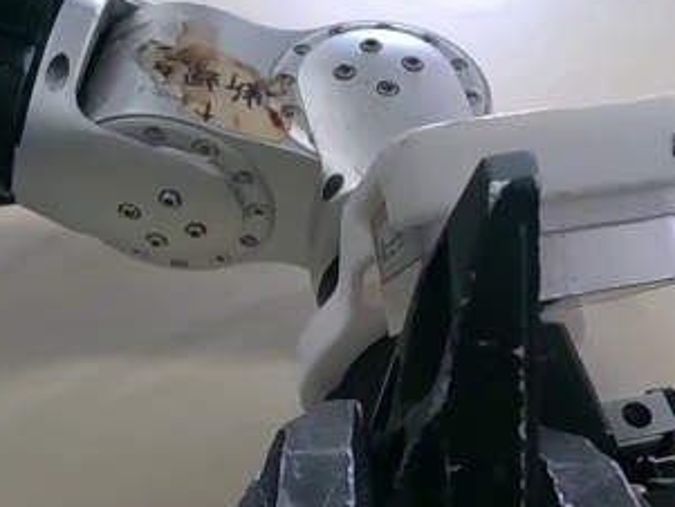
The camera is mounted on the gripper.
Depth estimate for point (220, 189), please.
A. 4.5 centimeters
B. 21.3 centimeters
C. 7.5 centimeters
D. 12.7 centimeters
B.

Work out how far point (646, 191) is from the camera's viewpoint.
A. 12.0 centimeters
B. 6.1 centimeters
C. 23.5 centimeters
A.

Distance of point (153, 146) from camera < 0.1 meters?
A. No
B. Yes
A.

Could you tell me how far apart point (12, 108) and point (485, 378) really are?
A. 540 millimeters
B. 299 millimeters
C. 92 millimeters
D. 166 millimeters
D.

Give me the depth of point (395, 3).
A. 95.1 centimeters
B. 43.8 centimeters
B.

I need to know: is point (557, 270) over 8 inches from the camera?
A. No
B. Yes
A.

